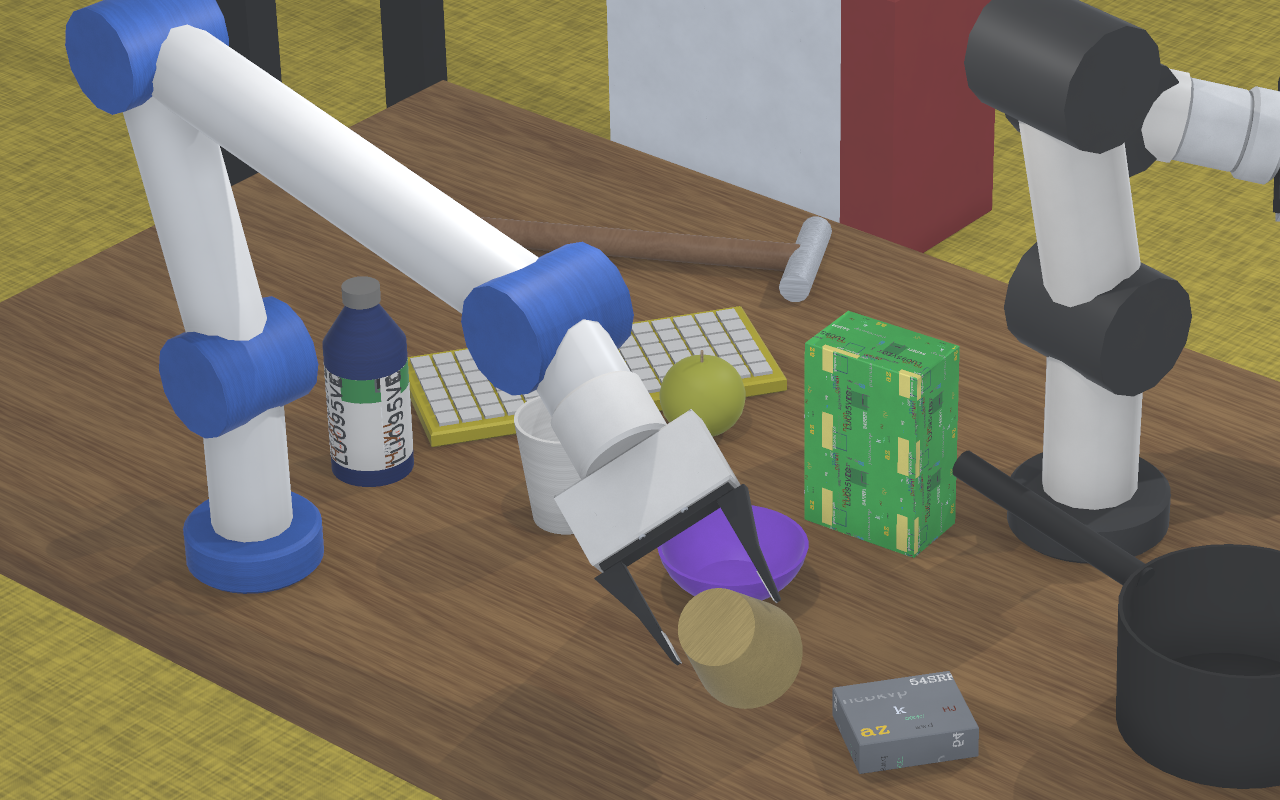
The estimated depth of the hammer seen at (688, 248) from the camera is 3.2 m.
The estimated depth of the bowl seen at (727, 560) from the camera is 2.8 m.
The estimated depth of point (13, 798) from the camera is 3.8 m.
The estimated depth of the cup seen at (740, 647) from the camera is 2.4 m.
The estimated depth of the bottle seen at (367, 390) from the camera is 2.9 m.
